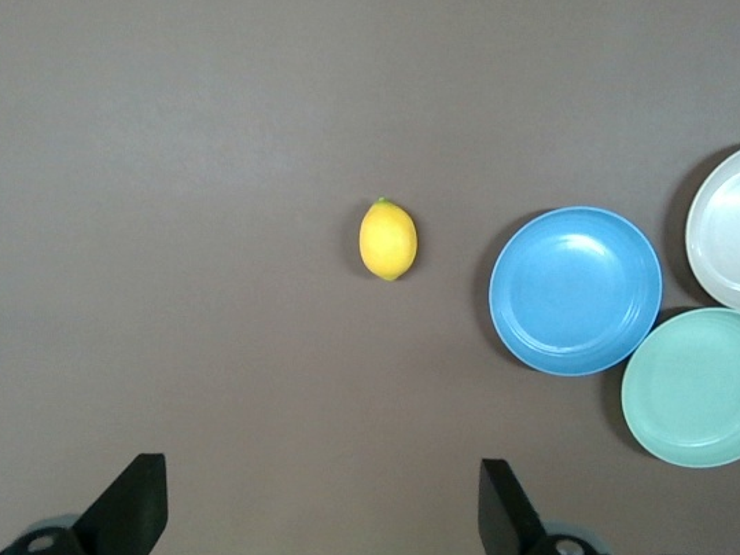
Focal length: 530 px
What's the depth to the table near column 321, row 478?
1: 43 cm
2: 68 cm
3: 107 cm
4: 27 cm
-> 2: 68 cm
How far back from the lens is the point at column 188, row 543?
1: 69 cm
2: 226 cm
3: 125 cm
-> 1: 69 cm
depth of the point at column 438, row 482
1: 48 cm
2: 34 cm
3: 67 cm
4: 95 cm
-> 3: 67 cm
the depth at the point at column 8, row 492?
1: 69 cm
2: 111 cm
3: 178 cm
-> 1: 69 cm
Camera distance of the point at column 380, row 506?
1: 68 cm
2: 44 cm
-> 1: 68 cm
